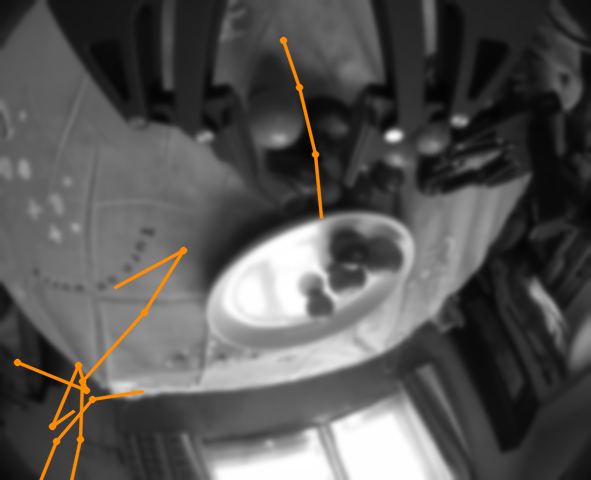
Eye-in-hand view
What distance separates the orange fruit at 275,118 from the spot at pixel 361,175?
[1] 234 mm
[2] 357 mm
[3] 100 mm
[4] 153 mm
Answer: 3
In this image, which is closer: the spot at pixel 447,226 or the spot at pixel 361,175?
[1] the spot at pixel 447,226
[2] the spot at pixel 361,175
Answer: 2
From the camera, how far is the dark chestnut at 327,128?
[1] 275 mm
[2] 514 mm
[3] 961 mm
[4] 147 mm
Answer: 4
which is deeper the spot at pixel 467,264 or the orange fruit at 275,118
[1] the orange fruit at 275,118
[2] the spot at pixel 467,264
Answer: 2
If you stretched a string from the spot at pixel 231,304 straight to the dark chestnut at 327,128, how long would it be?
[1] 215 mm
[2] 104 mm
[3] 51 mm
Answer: 1
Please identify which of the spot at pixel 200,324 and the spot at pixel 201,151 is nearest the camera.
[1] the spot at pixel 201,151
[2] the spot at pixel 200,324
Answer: 1
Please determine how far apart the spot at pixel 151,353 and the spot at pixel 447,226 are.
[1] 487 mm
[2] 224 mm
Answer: 1
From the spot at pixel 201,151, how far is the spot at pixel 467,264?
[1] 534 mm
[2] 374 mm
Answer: 1
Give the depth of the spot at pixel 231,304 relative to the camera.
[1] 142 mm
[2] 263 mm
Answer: 2
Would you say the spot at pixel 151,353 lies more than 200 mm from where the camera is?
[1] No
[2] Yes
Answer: 2
